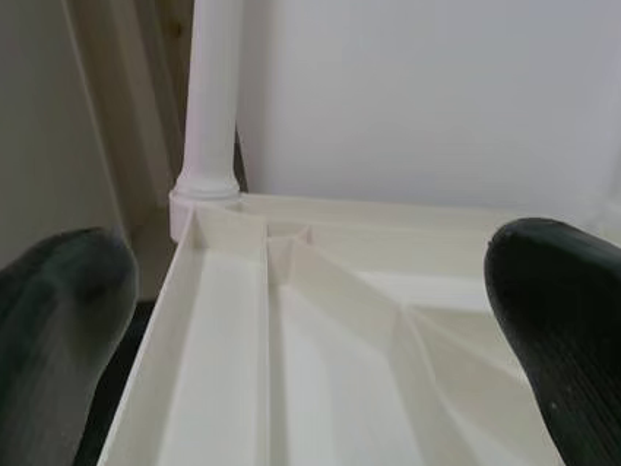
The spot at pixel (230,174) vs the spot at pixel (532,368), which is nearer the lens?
The spot at pixel (532,368)
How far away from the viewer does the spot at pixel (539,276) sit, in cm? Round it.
9 cm
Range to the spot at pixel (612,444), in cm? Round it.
7 cm
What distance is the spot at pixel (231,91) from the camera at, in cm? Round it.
48 cm
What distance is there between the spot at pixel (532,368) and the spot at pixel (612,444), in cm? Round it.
2 cm
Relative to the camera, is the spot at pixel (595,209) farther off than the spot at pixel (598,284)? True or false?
True
